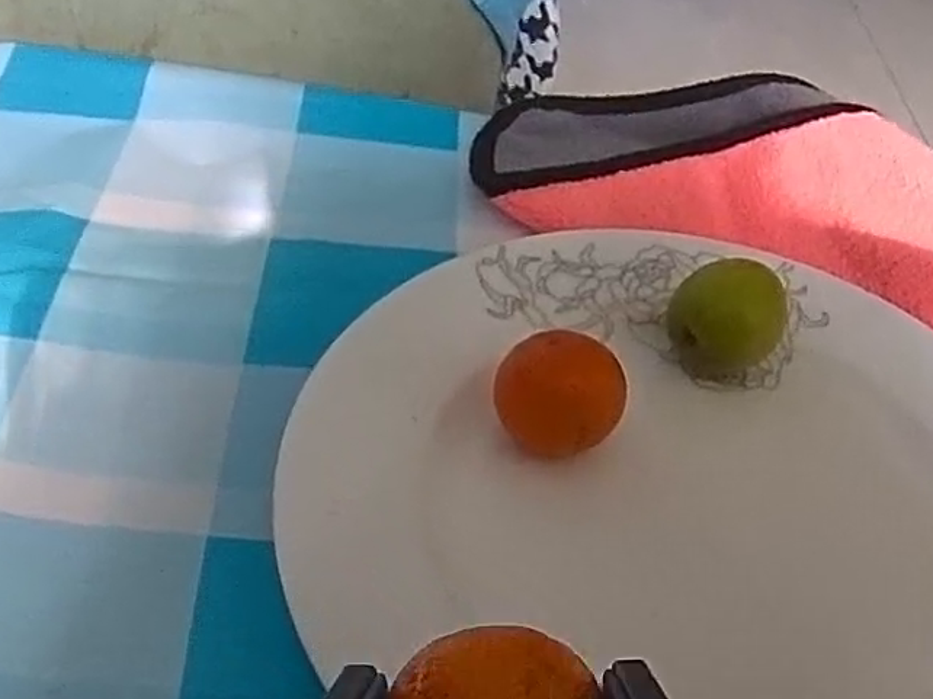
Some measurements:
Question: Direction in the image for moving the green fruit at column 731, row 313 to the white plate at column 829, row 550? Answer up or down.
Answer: down

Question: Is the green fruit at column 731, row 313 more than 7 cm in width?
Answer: nope

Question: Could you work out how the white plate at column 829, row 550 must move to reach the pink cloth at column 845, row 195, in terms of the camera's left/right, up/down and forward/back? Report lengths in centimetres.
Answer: 3.2 cm right, 10.4 cm up, 8.1 cm forward

